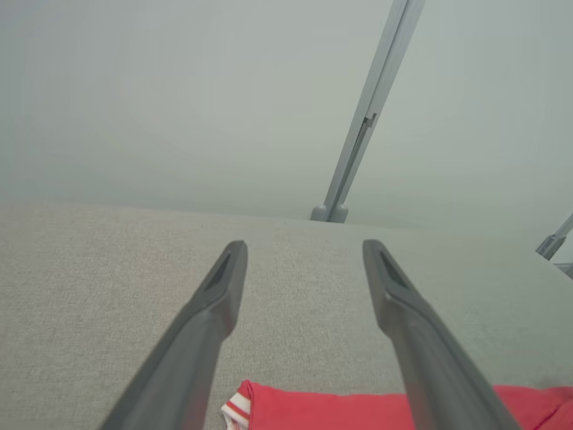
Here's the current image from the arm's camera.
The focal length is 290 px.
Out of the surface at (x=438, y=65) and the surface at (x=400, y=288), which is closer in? surface at (x=400, y=288)
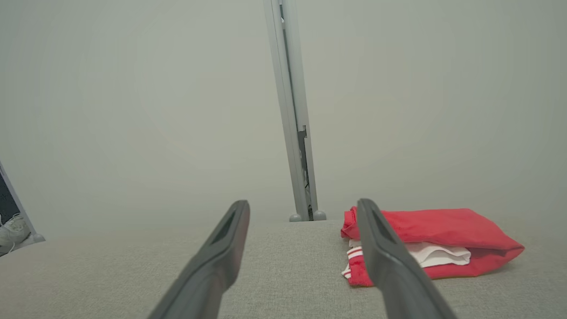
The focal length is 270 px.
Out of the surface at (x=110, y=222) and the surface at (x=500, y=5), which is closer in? surface at (x=500, y=5)
